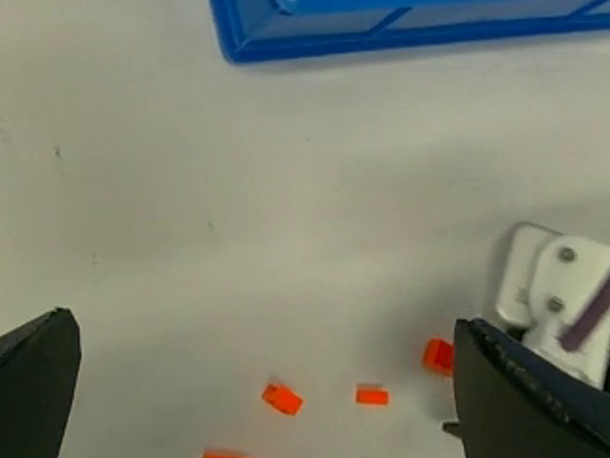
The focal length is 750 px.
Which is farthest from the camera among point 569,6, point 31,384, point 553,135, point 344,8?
point 553,135

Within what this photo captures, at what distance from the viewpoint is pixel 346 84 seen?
0.45 meters

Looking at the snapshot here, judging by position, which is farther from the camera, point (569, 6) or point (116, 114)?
point (569, 6)

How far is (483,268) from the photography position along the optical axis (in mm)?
477

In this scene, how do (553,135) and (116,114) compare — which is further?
(553,135)

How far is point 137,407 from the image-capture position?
36.9 centimetres

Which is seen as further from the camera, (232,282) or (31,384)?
(232,282)

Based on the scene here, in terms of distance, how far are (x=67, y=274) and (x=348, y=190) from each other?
0.17 meters

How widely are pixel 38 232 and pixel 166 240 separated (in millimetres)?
64

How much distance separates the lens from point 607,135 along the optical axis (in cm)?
54.5

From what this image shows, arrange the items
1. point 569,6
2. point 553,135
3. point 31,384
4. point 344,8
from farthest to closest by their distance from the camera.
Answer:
point 553,135
point 569,6
point 344,8
point 31,384

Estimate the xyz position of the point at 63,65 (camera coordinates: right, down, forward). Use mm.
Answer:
(-123, -83, 377)

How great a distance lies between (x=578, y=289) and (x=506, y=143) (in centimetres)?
24.4

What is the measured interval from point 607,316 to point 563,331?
0.065ft

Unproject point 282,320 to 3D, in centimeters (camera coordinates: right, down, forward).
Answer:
(-1.3, 5.0, 41.0)

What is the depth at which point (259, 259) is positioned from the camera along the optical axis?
0.41 m

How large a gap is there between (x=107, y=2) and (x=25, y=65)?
57 mm

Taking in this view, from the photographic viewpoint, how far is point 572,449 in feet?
0.28

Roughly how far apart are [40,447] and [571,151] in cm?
47.2

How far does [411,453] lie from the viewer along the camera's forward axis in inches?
17.12

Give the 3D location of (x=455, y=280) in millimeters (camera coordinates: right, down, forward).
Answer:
(93, 32, 466)

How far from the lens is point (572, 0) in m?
0.45

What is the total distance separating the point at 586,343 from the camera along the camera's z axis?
269 millimetres
